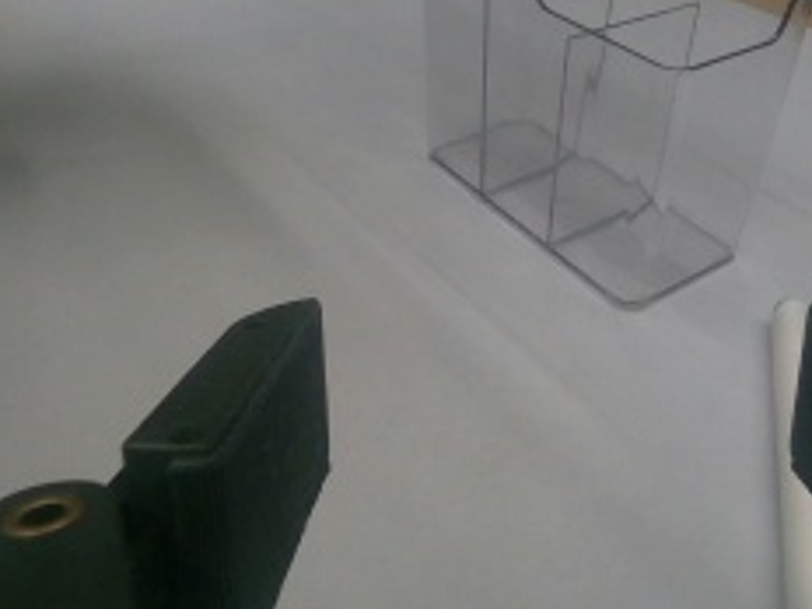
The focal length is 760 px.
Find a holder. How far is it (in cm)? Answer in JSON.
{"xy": [614, 106], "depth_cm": 22.1}
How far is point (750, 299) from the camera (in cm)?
26.6
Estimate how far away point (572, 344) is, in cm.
24.5
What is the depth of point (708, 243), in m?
0.265
